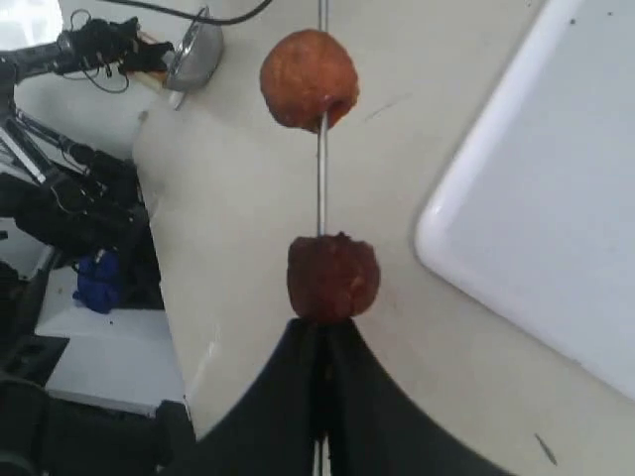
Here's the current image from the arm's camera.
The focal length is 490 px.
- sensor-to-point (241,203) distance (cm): 65.0
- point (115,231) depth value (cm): 110.2
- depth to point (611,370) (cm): 19.5
